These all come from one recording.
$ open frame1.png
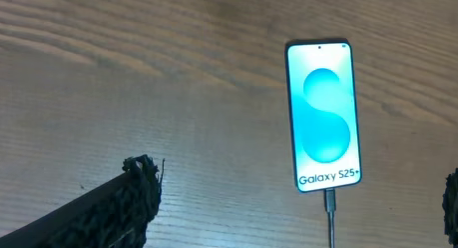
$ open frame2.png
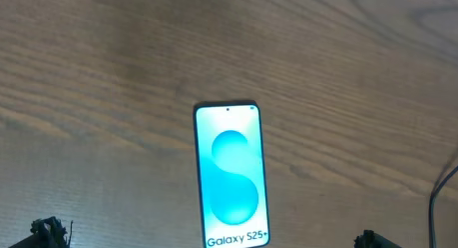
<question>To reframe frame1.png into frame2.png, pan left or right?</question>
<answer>Right</answer>
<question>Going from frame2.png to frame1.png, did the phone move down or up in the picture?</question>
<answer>Up</answer>
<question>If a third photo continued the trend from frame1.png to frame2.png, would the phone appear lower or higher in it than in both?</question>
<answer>Lower</answer>
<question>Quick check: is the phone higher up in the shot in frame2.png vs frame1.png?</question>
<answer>No</answer>
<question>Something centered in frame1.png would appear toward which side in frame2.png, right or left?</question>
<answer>Left</answer>
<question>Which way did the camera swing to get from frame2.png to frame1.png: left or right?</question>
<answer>Left</answer>
